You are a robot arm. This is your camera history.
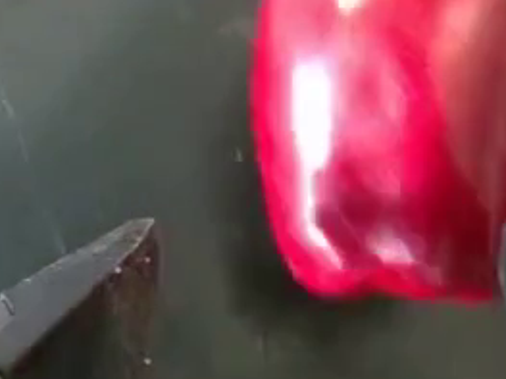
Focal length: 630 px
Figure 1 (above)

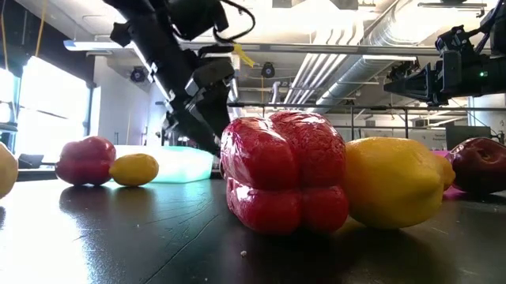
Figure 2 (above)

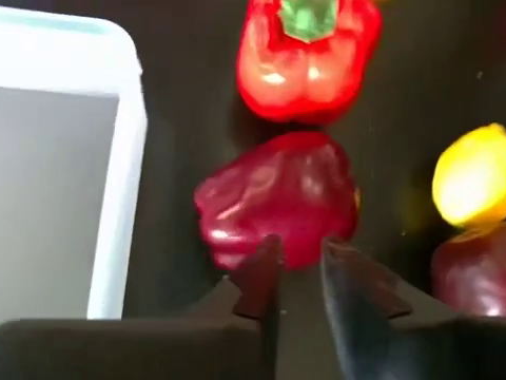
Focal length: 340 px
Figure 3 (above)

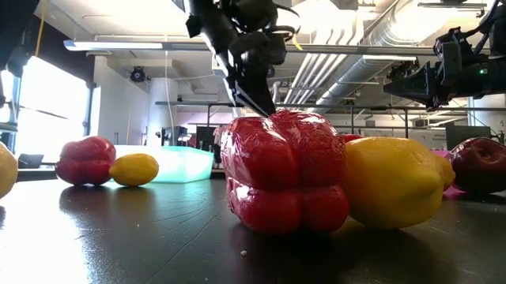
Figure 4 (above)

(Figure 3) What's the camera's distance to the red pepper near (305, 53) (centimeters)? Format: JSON {"estimate_cm": 17.4}
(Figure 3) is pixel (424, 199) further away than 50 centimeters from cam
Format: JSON {"estimate": false}
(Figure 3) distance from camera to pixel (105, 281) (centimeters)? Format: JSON {"estimate_cm": 15.2}
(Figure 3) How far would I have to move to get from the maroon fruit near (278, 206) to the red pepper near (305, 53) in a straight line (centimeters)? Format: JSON {"estimate_cm": 8.0}
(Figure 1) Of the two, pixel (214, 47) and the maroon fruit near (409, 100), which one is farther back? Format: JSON {"estimate": "pixel (214, 47)"}
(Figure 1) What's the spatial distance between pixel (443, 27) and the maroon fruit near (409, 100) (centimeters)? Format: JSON {"estimate_cm": 1.7}
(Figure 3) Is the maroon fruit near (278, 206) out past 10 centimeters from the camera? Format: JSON {"estimate": true}
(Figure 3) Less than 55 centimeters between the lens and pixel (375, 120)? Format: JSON {"estimate": true}
